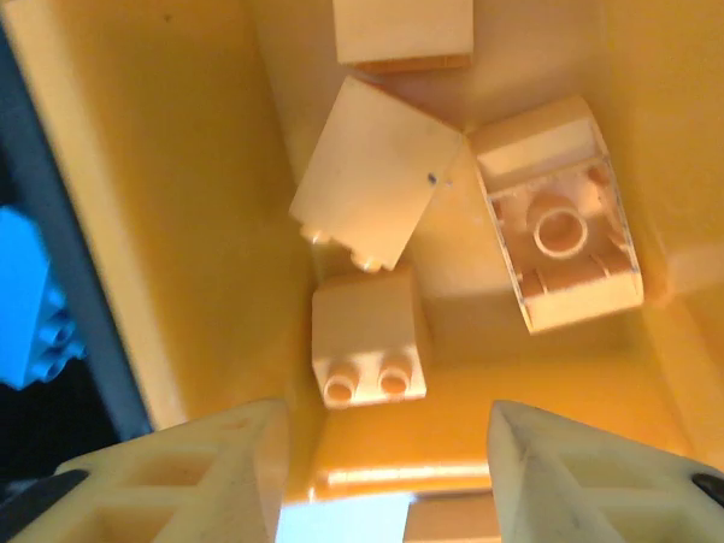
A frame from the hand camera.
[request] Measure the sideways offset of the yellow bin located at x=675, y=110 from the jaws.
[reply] right 2.3 inches
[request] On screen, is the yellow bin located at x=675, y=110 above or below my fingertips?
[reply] above
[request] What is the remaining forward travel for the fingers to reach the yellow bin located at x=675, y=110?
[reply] 1.3 inches
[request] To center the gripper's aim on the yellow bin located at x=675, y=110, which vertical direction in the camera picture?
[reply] up
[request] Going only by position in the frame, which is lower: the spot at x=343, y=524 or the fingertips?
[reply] the spot at x=343, y=524
